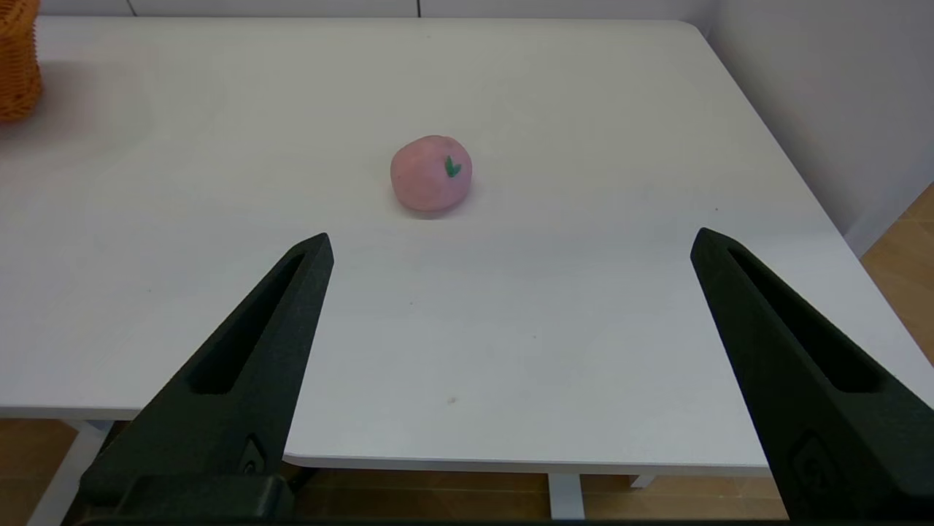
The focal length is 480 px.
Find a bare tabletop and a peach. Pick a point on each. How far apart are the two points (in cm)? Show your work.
Bare tabletop: at (510, 351), depth ≈ 28.3 cm
Peach: at (431, 174), depth ≈ 33.6 cm
Gap in the image plane ≈ 12.7 cm
Depth gap = 33.6 - 28.3 = 5.3 cm
Total distance = √(gap in the image plane² + depth gap²) = √(12.7² + 5.3²) = 13.8 cm
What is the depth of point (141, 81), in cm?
48.7
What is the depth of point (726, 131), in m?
0.47
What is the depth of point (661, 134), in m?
0.46
